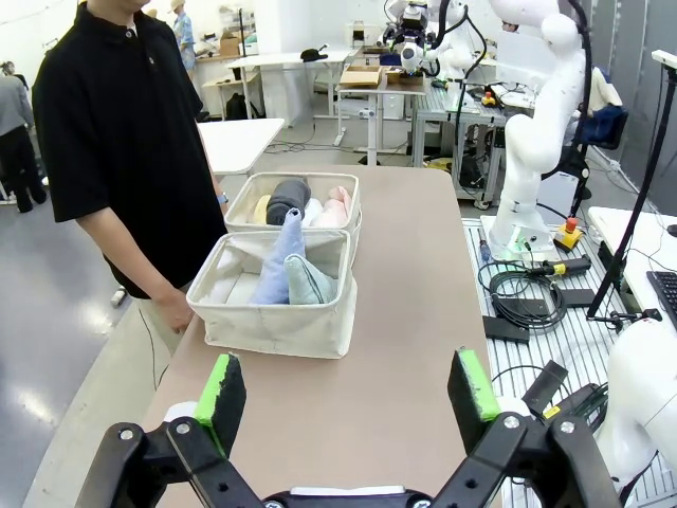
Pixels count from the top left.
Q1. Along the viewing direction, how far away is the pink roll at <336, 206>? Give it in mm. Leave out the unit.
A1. 911

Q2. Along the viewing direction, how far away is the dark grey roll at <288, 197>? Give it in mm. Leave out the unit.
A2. 819

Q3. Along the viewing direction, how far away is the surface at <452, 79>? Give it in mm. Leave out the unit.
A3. 2578

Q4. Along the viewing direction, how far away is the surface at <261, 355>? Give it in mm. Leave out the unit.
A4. 690

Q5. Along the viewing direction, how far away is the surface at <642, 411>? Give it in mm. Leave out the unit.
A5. 340

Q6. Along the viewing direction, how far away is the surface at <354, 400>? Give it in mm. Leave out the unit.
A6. 611

